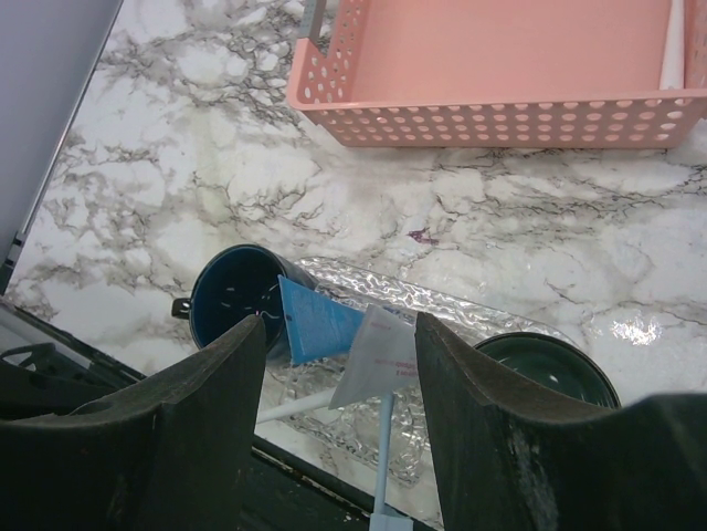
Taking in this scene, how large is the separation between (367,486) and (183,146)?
0.40 meters

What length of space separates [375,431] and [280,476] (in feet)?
0.32

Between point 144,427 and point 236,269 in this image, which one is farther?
point 236,269

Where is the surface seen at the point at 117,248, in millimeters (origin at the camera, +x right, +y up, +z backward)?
(-278, 24, -499)

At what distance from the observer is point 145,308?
0.46m

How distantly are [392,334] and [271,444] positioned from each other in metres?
0.22

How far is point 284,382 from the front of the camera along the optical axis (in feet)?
1.26

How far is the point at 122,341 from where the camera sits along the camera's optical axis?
1.533 ft

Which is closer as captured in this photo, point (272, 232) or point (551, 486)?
point (551, 486)

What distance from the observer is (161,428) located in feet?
0.23

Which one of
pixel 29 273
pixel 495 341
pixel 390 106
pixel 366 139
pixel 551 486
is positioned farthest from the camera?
pixel 29 273

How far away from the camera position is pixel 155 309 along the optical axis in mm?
459

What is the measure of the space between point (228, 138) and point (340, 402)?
14.48 inches

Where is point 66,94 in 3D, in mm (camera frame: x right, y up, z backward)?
(-425, 255, -626)

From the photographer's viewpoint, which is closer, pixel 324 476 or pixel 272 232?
pixel 324 476

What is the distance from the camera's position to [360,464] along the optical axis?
344mm

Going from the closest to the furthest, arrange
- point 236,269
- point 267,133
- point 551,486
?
point 551,486
point 236,269
point 267,133

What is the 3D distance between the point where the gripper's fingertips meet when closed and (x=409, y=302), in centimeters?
21.3

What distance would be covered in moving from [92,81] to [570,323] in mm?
659

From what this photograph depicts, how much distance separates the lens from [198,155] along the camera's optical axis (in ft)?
1.58

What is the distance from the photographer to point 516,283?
0.33 metres

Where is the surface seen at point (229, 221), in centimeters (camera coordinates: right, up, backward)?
(-13.1, 4.8, -44.5)

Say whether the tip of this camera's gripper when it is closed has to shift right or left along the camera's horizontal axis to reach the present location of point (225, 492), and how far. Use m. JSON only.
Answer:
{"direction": "left", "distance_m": 0.026}

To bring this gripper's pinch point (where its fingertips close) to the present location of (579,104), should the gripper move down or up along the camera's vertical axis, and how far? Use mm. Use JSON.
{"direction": "up", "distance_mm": 122}

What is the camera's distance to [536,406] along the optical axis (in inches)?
2.78

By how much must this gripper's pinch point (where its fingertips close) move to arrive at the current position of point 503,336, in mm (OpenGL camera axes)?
(87, -18, -90)

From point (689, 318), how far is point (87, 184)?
0.64 meters
